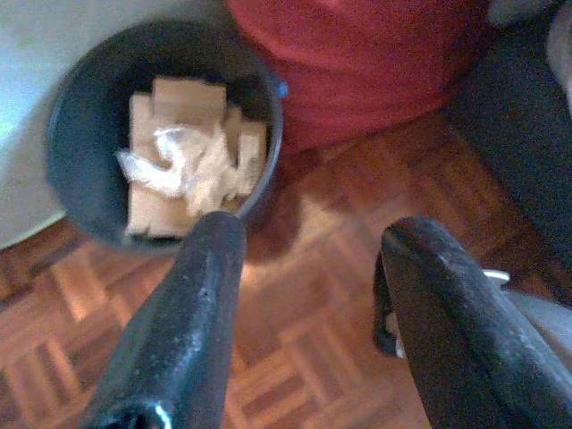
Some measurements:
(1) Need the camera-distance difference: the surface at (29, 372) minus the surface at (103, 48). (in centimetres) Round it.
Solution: Subtracting the depth of the surface at (103, 48) from that of the surface at (29, 372) gives 24 cm.
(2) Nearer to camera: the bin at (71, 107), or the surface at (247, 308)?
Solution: The nearer to the camera, of the bin at (71, 107) and the surface at (247, 308), is the bin at (71, 107).
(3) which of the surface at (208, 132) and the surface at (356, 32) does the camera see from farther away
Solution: Of the surface at (208, 132) and the surface at (356, 32), the more distant from the viewpoint is the surface at (208, 132).
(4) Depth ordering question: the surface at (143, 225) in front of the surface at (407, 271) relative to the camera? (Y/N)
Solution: N
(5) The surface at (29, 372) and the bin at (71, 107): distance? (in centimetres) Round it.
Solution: Between the surface at (29, 372) and the bin at (71, 107), the distance is 54 cm.
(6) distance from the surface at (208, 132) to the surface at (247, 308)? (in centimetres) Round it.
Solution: The surface at (208, 132) and the surface at (247, 308) are 32 cm apart.
